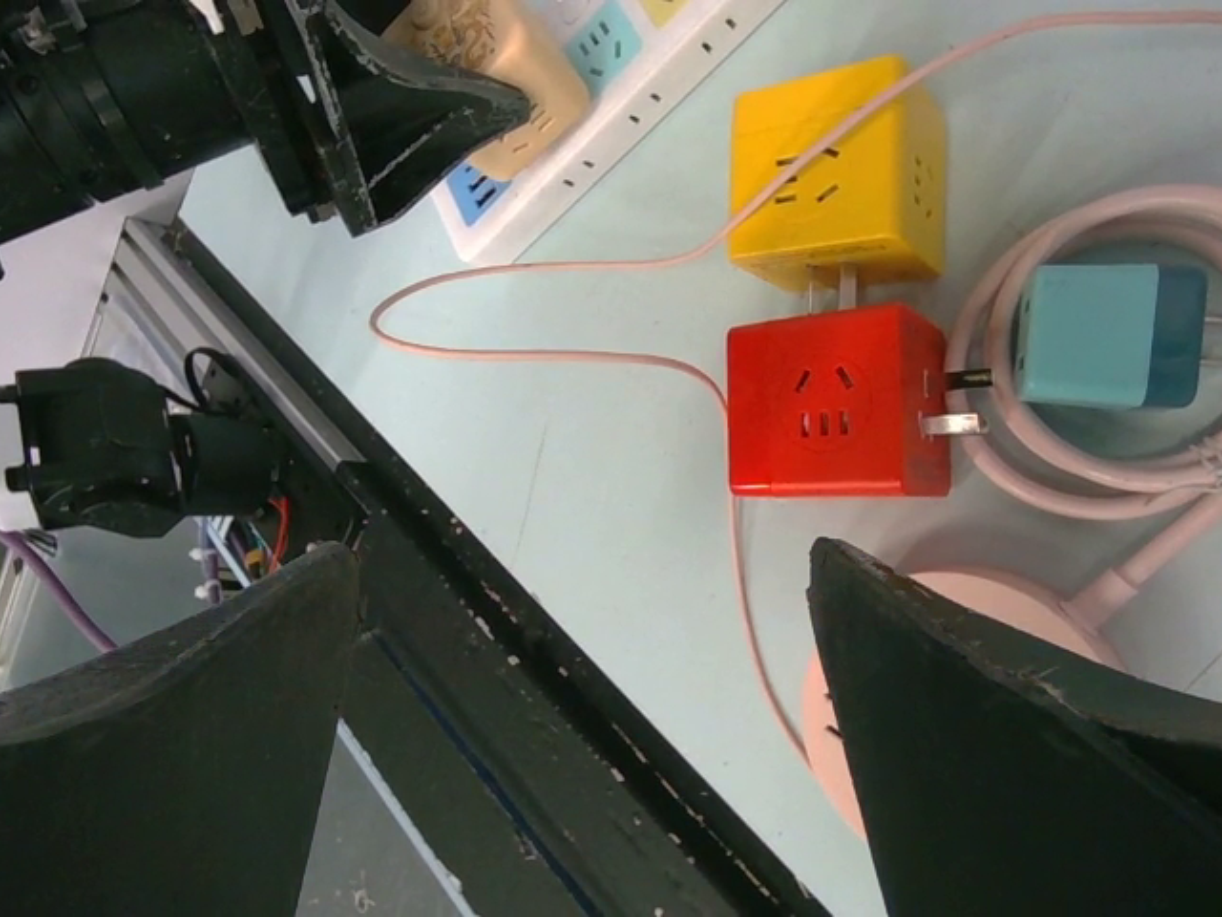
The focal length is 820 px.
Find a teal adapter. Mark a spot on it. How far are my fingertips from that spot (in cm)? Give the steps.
Where the fingertips would meet: pixel (582, 556), depth: about 14.9 cm
Teal adapter: pixel (1106, 335), depth: about 23.7 cm
Forward = object depth - fingertip depth = 23.7 - 14.9 = 8.8 cm
Right of the fingertips: about 15.2 cm
Down from the fingertips: about -5.4 cm
Distance = sqrt(forward^2 + right^2 + down^2) = sqrt(8.8^2 + 15.2^2 + (-5.4)^2) = 18.4 cm
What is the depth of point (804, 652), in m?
0.323
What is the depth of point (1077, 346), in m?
0.240
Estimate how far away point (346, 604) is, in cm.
14.0
